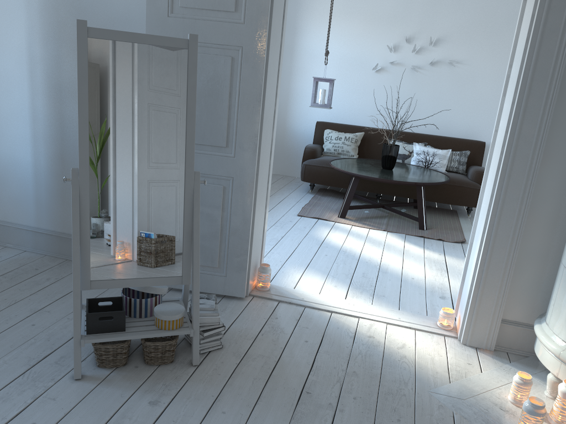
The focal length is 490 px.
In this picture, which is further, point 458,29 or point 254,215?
point 458,29

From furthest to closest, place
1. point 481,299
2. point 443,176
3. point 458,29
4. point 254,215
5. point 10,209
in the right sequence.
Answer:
point 458,29
point 443,176
point 10,209
point 254,215
point 481,299

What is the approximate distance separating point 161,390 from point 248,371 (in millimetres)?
412

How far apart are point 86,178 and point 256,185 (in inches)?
42.1

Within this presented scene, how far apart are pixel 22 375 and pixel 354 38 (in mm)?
5559

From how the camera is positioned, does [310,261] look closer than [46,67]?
No

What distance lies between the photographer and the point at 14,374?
213 cm

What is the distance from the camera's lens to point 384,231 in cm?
481

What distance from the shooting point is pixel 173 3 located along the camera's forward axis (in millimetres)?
2615

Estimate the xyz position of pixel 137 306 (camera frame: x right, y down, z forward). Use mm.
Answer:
(-691, 406, 2335)

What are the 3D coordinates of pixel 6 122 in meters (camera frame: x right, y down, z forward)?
(-1.84, -0.66, 3.27)

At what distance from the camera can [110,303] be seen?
2.47 m

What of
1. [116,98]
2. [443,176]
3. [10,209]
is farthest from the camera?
[443,176]

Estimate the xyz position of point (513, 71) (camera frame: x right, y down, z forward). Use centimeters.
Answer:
(120, -78, 256)

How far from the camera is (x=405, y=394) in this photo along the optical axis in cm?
228

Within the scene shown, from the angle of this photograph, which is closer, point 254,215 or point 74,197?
point 74,197

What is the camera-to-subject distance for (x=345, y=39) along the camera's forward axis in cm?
635

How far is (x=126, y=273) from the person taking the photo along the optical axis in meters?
2.24

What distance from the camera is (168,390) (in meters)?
2.13

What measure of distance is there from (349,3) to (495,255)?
4677 mm

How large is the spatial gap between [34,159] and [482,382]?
9.98 feet

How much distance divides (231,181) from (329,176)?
314cm

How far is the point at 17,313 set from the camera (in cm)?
263
